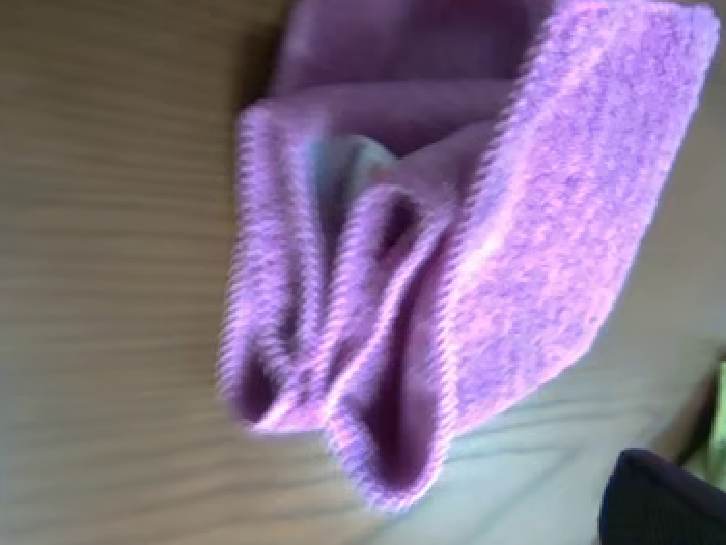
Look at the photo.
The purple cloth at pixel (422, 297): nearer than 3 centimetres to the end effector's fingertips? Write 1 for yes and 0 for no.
0
